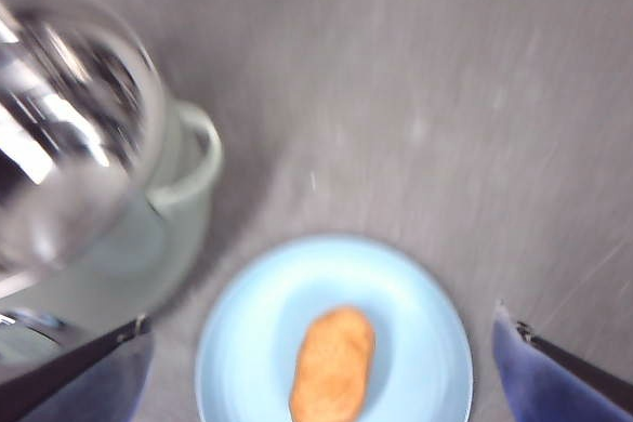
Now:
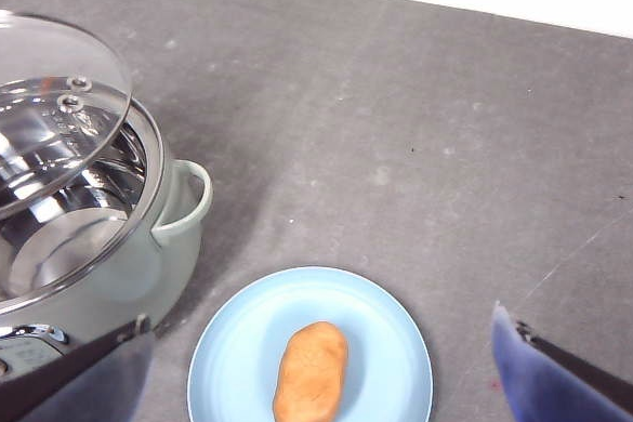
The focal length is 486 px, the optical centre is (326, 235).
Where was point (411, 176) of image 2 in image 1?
[454, 131]
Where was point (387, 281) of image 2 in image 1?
[422, 257]
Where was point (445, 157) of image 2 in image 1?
[495, 107]
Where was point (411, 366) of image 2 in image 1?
[447, 358]
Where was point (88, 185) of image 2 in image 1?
[83, 138]
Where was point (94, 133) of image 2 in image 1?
[87, 78]
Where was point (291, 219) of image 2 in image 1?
[313, 177]
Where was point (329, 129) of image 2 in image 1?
[359, 70]
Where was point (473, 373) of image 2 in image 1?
hidden
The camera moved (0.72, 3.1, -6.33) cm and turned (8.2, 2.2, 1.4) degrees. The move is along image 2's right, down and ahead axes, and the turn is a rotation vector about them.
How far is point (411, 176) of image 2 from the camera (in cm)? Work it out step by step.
Same point in image 1: (454, 131)
Lens distortion: small
Corrected for the turn = (454, 131) rotated by (-8.2, -2.2, -1.4) degrees = (430, 200)
Shift in y = 200 - 176 = 24 px
Pixels from centre = 200 - 235 = -35 px
Depth = (focal length * move down - pixels from centre * move ahead) / shift = (486 * 3.1 - (-35) * (-6.33)) / 24 = (1506.6 - 221.55) / 24 = 1285.05 / 24 = 53.5 cm
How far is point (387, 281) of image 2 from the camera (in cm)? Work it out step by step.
Same point in image 1: (422, 257)
Lens distortion: small
Corrected for the turn = (422, 257) rotated by (-8.2, -2.2, -1.4) degrees = (406, 325)
Shift in y = 325 - 281 = 44 px
Pixels from centre = 325 - 235 = 90 px
Depth = (focal length * move down - pixels from centre * move ahead) / shift = (486 * 3.1 - 90 * (-6.33)) / 44 = (1506.6 - (-569.7)) / 44 = 2076.3 / 44 = 47.2 cm
